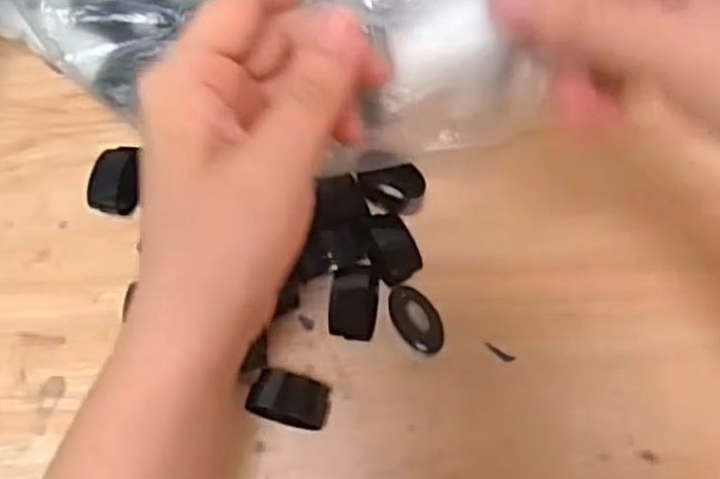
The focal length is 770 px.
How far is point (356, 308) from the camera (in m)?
0.338
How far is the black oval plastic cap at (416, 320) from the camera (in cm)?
34.5
